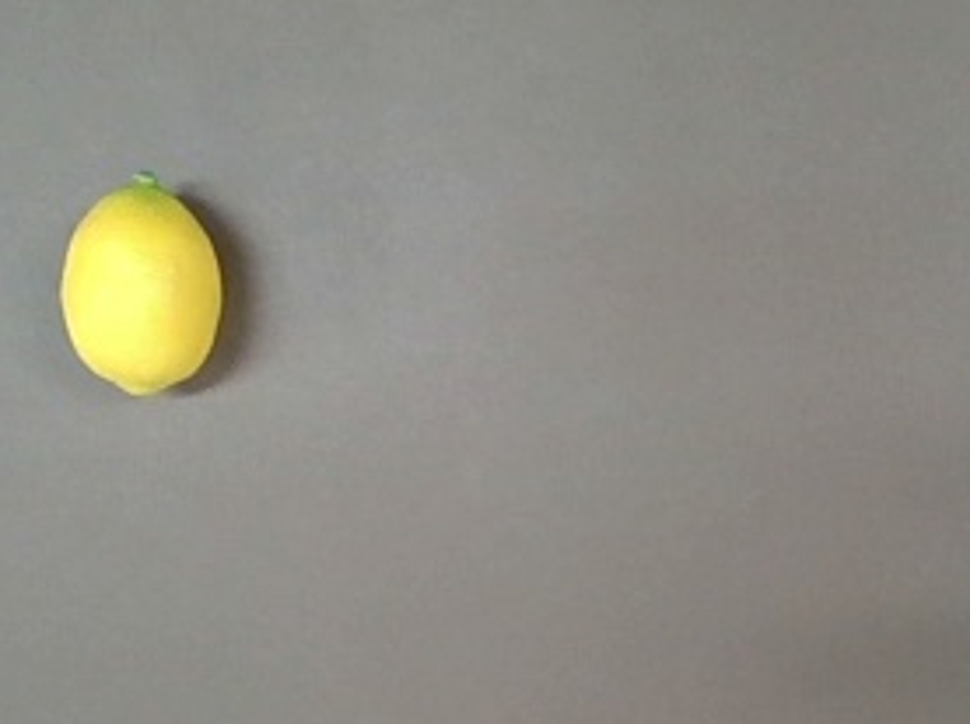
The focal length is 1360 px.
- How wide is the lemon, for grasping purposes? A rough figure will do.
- Best guess: 7 centimeters.
